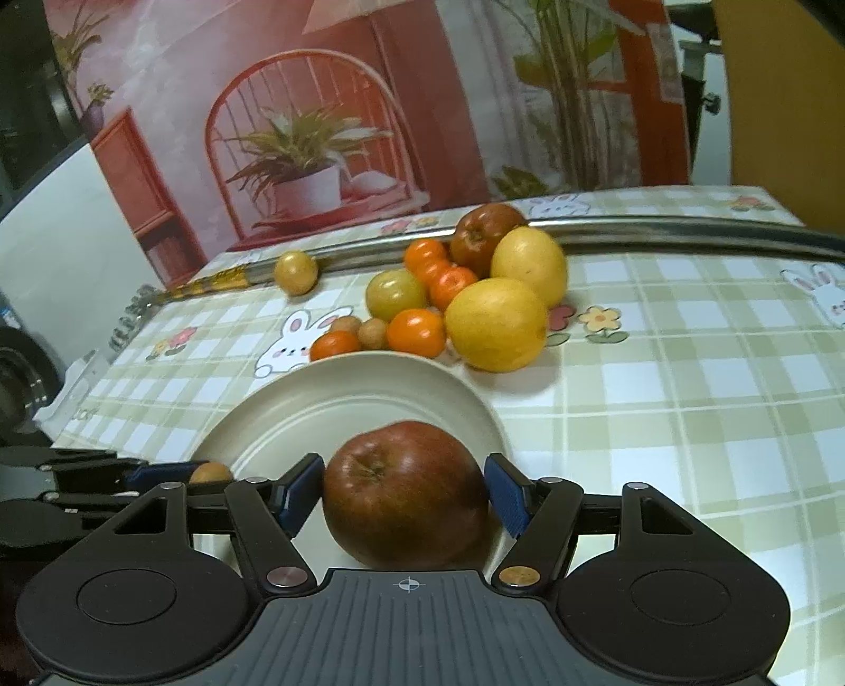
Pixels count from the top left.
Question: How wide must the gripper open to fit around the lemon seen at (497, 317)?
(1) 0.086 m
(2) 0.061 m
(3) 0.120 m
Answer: 2

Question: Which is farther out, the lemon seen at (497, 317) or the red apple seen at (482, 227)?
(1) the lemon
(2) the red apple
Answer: 2

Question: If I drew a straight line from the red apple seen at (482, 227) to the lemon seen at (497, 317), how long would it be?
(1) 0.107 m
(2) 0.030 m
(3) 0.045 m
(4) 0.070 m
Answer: 1

